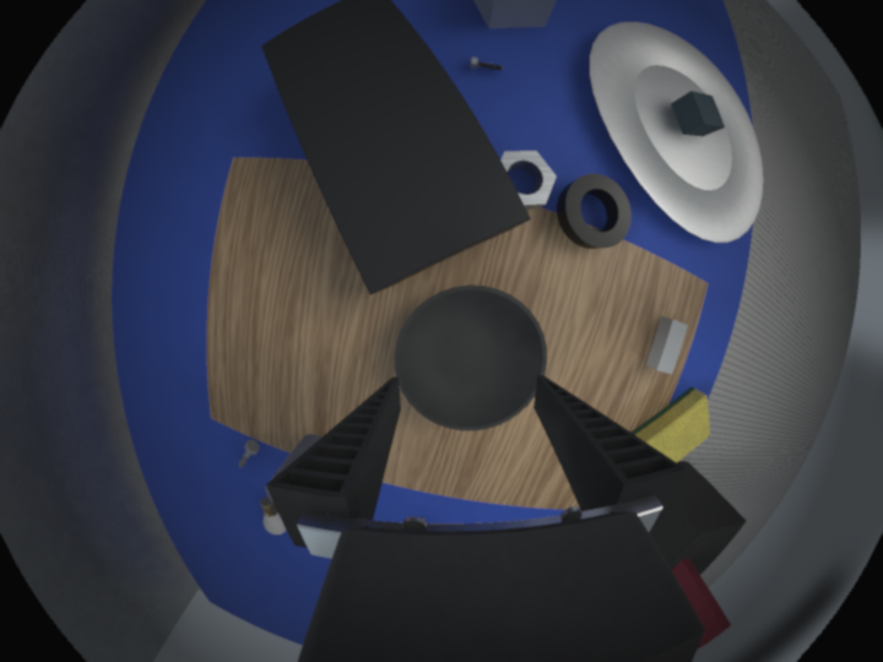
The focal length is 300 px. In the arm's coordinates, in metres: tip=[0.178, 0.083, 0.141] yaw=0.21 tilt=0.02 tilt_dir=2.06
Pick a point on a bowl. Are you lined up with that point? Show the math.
Bowl: at (470, 357)
Where the gripper would land: (462, 349)
Gap right in the picture: about 0.006 m
Gap up in the picture: about -0.006 m
Picture right, in the arm's axes = (cos(yaw), sin(yaw)) = (cos(0.21), sin(0.21)) = (0.978, 0.208)
Picture up, in the arm's axes = (-sin(yaw), cos(yaw)) = (-0.208, 0.978)
Move = gap right * picture right + gap up * picture up = 0.006 * (0.978, 0.208) + (-0.006) * (-0.208, 0.978) = (0.007, -0.005) m
Target = tip + move = (0.178, 0.083) + (0.007, -0.005) = (0.185, 0.078) m
Length of the move = sqrt(0.007^2 + (-0.005)^2) = 0.009 m
Lined up (within 0.02 m)? 0.009 < 0.02, so yes
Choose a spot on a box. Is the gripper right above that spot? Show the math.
Box: at (390, 141)
Where the gripper would land: (462, 349)
Gap right in the picture: about -0.039 m
Gap up in the picture: about 0.130 m
Picture right, in the arm's axes = (cos(yaw), sin(yaw)) = (cos(0.21), sin(0.21)) = (0.978, 0.208)
Picture up, in the arm's axes = (-sin(yaw), cos(yaw)) = (-0.208, 0.978)
Move = gap right * picture right + gap up * picture up = -0.039 * (0.978, 0.208) + 0.130 * (-0.208, 0.978) = (-0.065, 0.119) m
Target = tip + move = (0.178, 0.083) + (-0.065, 0.119) = (0.113, 0.202) m
Length of the move = sqrt((-0.065)^2 + 0.119^2) = 0.136 m
Lined up (within 0.02 m)? 0.136 >= 0.02, so no
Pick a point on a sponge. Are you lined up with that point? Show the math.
Sponge: at (678, 426)
Where the gripper would land: (462, 349)
Gap right in the picture: about 0.203 m
Gap up in the picture: about -0.073 m
Picture right, in the arm's axes = (cos(yaw), sin(yaw)) = (cos(0.21), sin(0.21)) = (0.978, 0.208)
Picture up, in the arm's axes = (-sin(yaw), cos(yaw)) = (-0.208, 0.978)
Move = gap right * picture right + gap up * picture up = 0.203 * (0.978, 0.208) + (-0.073) * (-0.208, 0.978) = (0.214, -0.029) m
Target = tip + move = (0.178, 0.083) + (0.214, -0.029) = (0.392, 0.054) m
Length of the move = sqrt(0.214^2 + (-0.029)^2) = 0.216 m
Lined up (within 0.02 m)? 0.216 >= 0.02, so no
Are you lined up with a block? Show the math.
Block: at (666, 345)
Where the gripper would land: (462, 349)
Gap right in the picture: about 0.171 m
Gap up in the picture: about 0.003 m
Picture right, in the arm's axes = (cos(yaw), sin(yaw)) = (cos(0.21), sin(0.21)) = (0.978, 0.208)
Picture up, in the arm's axes = (-sin(yaw), cos(yaw)) = (-0.208, 0.978)
Move = gap right * picture right + gap up * picture up = 0.171 * (0.978, 0.208) + 0.003 * (-0.208, 0.978) = (0.167, 0.039) m
Target = tip + move = (0.178, 0.083) + (0.167, 0.039) = (0.345, 0.122) m
Length of the move = sqrt(0.167^2 + 0.039^2) = 0.171 m
Lined up (within 0.02 m)? 0.171 >= 0.02, so no
